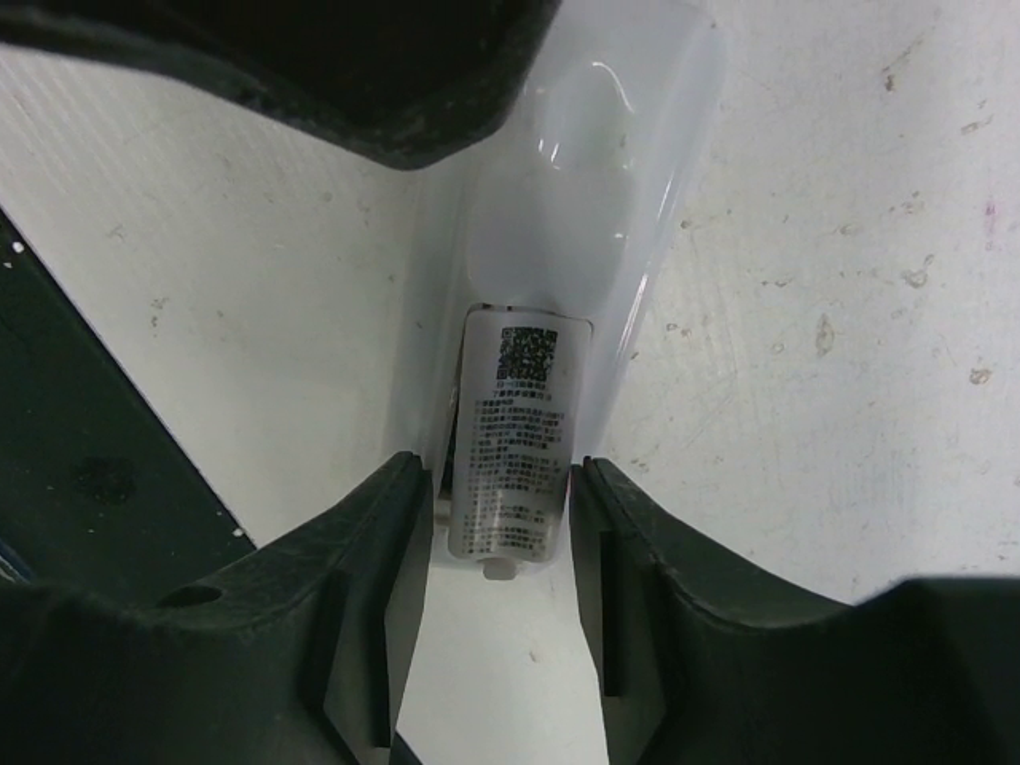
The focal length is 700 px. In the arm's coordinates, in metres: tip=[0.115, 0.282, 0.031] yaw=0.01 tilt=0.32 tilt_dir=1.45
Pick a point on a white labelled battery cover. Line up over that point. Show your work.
White labelled battery cover: at (525, 346)
Going straight down, the gripper lands at: (499, 466)
Offset right in the image ≈ 0.005 m
Offset up in the image ≈ 0.031 m
Image right, in the arm's axes = (cos(yaw), sin(yaw)) = (cos(0.01), sin(0.01)) = (1.000, 0.010)
Image up, in the arm's axes = (-sin(yaw), cos(yaw)) = (-0.010, 1.000)
Move = offset right · image right + offset up · image up = 0.005 · (1.000, 0.010) + 0.031 · (-0.010, 1.000) = (0.005, 0.031) m
Goal = tip + move = (0.115, 0.282) + (0.005, 0.031) = (0.120, 0.313) m
Length of the move = √(0.005² + 0.031²) = 0.031 m
Lined up already (within 0.02 m)? 0.031 ≥ 0.02, so no
